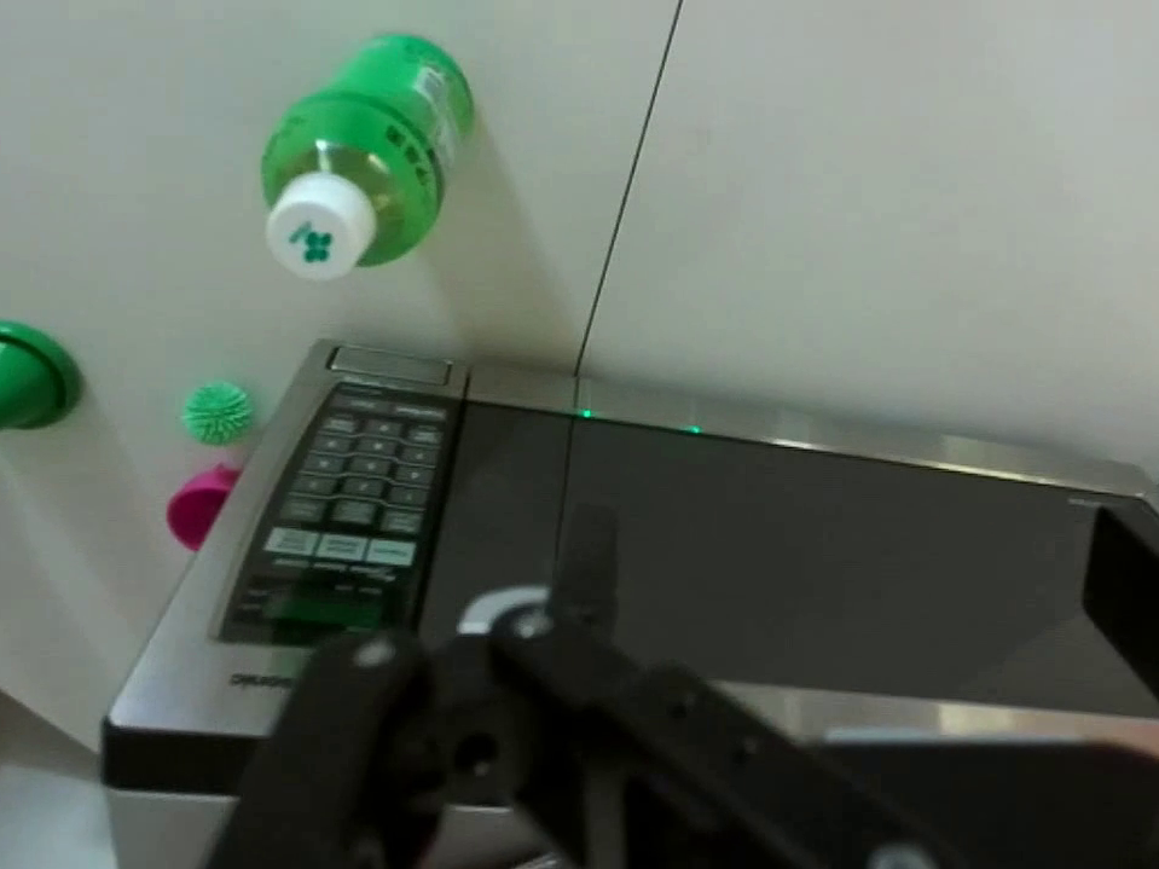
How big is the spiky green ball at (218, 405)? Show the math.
Actual span ≈ 3.9 cm
Edge pixels: (218, 382), (218, 446)
Apparent span = 446 − 382 = 64 px
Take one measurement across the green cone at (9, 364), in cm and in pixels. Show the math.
Actual span ≈ 6.3 cm
Edge pixels: (9, 322), (9, 429)
Apparent span = 429 − 322 = 107 px
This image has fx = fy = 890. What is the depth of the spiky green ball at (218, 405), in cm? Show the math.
Depth = focal length × actual span / apparent span = 890 × 3.9 / 64 = 54.2 cm
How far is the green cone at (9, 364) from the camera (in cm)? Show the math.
Depth = focal length × actual span / apparent span = 890 × 6.3 / 107 = 52.4 cm
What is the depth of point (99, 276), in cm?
50.2
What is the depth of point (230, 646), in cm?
31.8
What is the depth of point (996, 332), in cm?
58.5
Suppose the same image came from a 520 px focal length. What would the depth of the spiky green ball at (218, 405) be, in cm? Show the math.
Depth = focal length × actual span / apparent span = 520 × 3.9 / 64 = 31.7 cm
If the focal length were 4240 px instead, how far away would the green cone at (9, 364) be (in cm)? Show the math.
Depth = focal length × actual span / apparent span = 4240 × 6.3 / 107 = 249.6 cm
